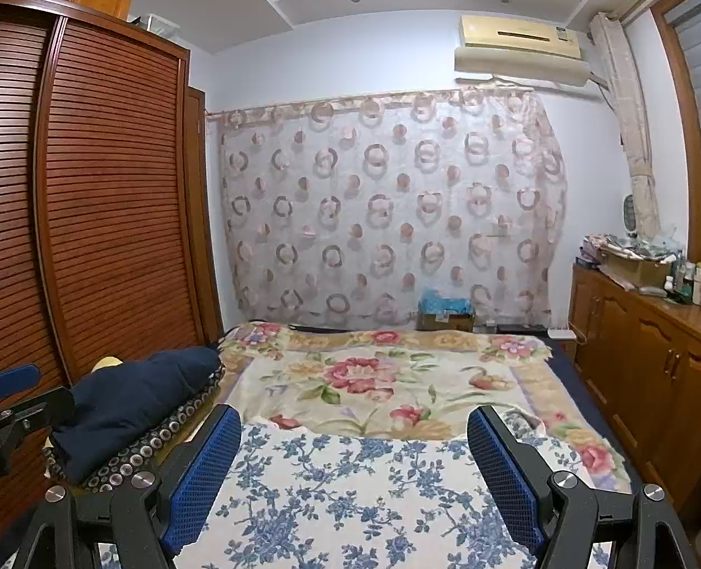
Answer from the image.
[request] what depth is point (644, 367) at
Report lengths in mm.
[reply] 1070 mm
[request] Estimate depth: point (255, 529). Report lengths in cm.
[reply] 27.1 cm
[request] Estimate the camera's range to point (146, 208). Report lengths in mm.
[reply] 1042 mm
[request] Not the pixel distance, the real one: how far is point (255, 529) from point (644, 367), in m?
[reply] 1.600 m
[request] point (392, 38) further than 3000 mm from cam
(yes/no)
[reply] No
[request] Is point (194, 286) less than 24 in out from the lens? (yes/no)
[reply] No
